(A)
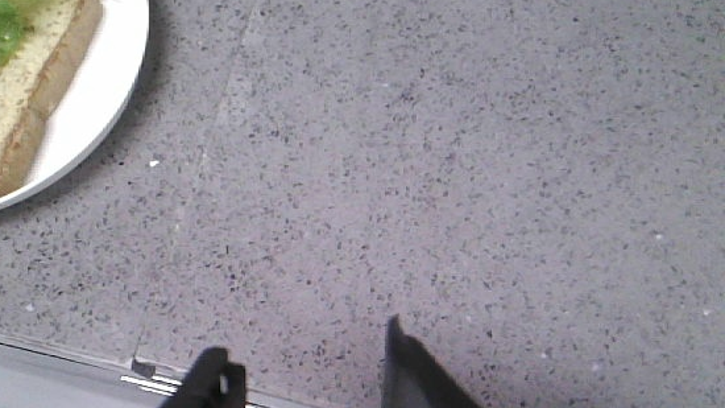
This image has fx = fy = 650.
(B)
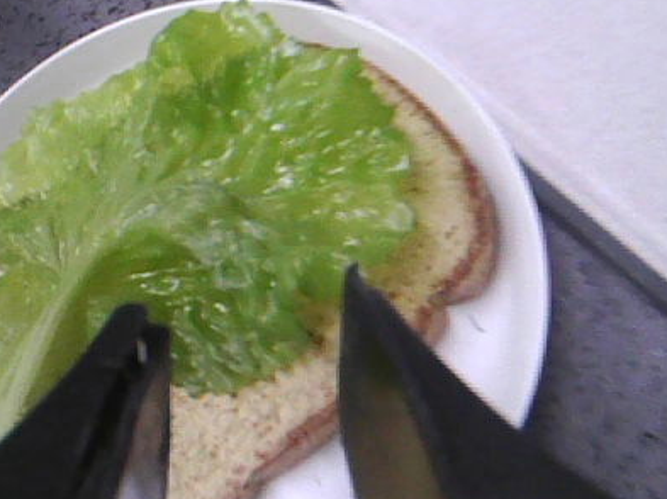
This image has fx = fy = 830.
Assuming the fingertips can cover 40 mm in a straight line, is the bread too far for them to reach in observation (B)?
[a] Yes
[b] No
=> [a]
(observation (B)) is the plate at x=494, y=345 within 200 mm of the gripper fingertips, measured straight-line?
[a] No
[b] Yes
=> [b]
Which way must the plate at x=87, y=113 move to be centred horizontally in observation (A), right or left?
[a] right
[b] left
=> [a]
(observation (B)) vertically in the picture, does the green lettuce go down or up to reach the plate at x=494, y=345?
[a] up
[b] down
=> [b]
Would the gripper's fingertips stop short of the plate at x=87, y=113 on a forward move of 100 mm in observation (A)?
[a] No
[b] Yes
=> [b]
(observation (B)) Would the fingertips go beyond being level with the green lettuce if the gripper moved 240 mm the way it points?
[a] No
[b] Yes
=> [b]
